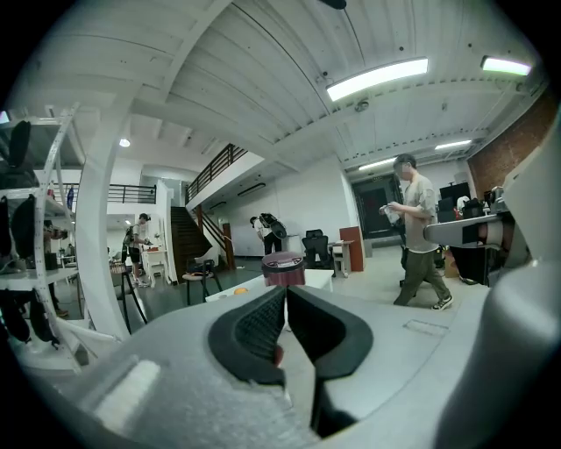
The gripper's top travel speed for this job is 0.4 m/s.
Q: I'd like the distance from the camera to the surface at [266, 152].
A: 7.5 feet.
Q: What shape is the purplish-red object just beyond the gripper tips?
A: Round, like a short cylinder
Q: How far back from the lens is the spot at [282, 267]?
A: 2.2 feet.
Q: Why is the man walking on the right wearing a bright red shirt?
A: His shirt isn't red; it's a pale, whitish colour.
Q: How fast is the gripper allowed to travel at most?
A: 0.4 m/s
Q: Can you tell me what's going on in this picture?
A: A gripper with black fingers points toward a round purplish-red object on a white surface, in a large white-walled room with a staircase and a few people around.
